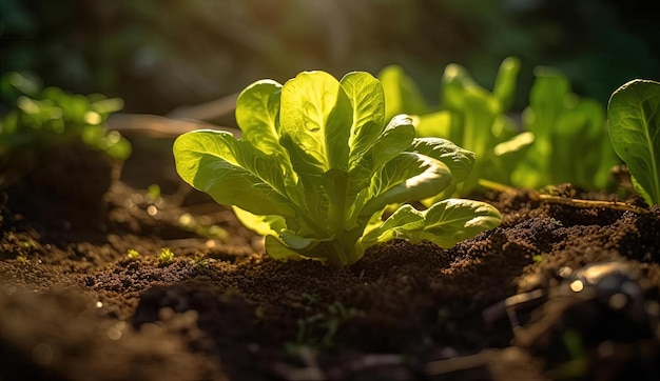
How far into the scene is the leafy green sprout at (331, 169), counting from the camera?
49.3 cm

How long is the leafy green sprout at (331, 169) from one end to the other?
16.5 cm

